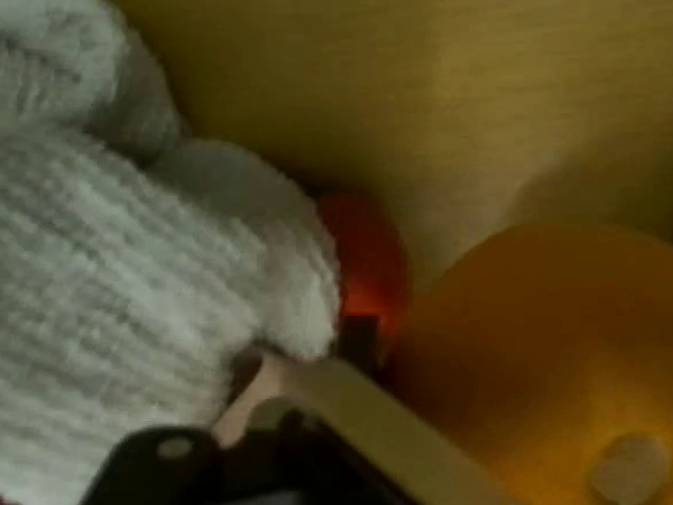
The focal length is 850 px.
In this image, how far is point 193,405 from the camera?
218 millimetres

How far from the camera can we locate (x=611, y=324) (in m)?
0.134

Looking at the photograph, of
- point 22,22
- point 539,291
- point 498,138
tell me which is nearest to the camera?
point 539,291

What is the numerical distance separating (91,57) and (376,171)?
0.297 feet

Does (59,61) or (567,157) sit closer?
(59,61)

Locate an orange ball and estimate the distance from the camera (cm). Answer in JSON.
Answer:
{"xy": [575, 315], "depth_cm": 13.5}

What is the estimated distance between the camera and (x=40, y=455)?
200 mm

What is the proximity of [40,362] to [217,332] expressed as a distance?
0.133 ft

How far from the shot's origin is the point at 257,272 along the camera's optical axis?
0.211 metres

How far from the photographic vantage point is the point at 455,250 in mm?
280

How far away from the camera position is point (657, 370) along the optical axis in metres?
0.132

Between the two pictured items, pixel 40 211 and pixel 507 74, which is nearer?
pixel 40 211

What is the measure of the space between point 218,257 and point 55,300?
3.7cm

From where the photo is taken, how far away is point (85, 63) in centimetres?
22.2

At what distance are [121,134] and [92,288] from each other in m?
0.050

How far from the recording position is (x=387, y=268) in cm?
25.0

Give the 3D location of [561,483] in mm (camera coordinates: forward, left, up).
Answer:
(130, -35, -36)

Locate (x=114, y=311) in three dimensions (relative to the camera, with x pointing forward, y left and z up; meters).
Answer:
(0.202, 0.051, -0.014)
